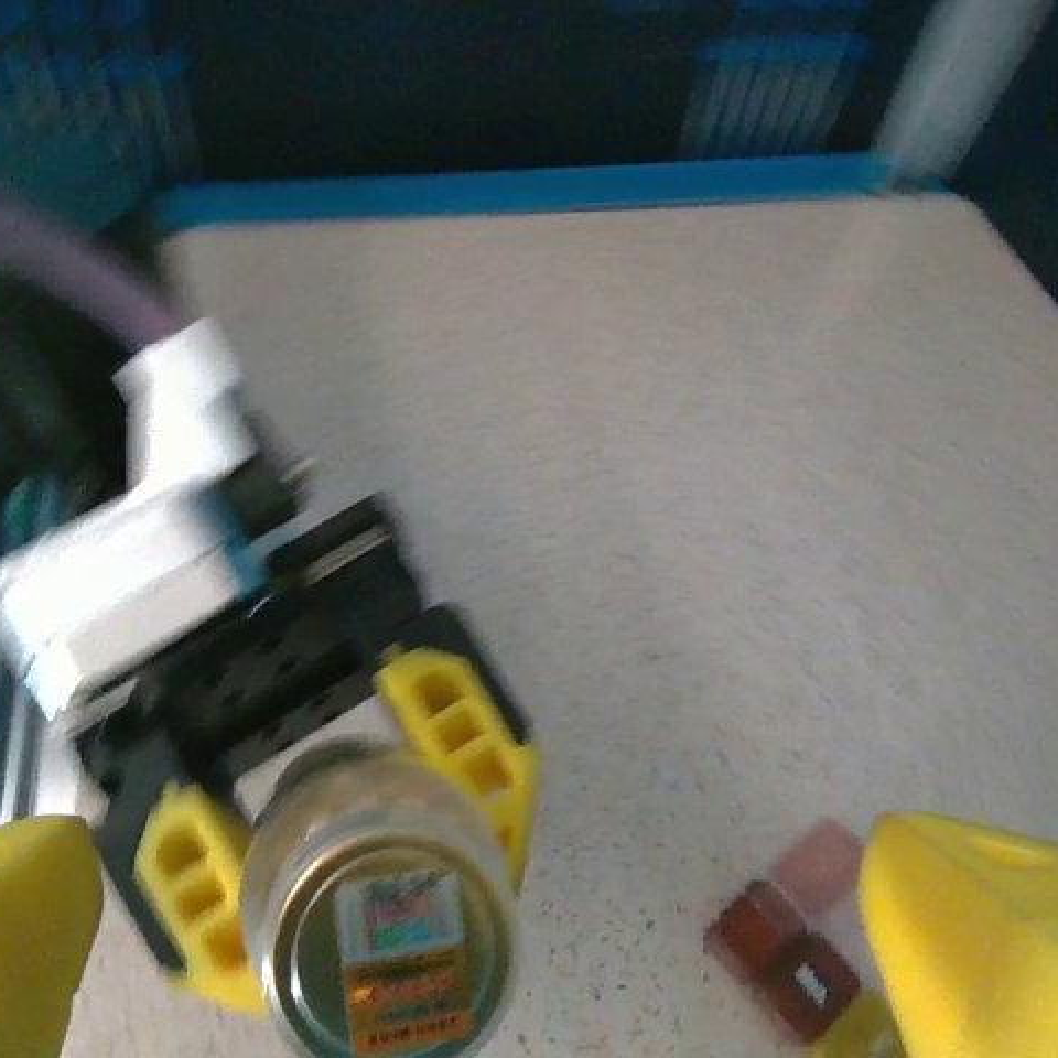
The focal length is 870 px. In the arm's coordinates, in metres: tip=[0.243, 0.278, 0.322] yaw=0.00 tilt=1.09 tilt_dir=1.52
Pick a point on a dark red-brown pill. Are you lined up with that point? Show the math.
Dark red-brown pill: pixel (776, 944)
Spot straight below the gripper: (452, 945)
Error right in the picture ≈ 0.153 m
Error up in the picture ≈ 0.047 m
Picture right, in the arm's axes = (cos(yaw), sin(yaw)) = (cos(0.00), sin(0.00)) = (1.000, 0.000)
Picture up, in the arm's axes = (-sin(yaw), cos(yaw)) = (0.000, 1.000)
Move = error right × picture right + error up × picture up = 0.153 × (1.000, 0.000) + 0.047 × (0.000, 1.000) = (0.153, 0.047) m
Goal = tip + move = (0.243, 0.278) + (0.153, 0.047) = (0.396, 0.325) m
Length of the move = √(0.153² + 0.047²) = 0.160 m
Lined up (within 0.02 m)? 0.160 ≥ 0.02, so no
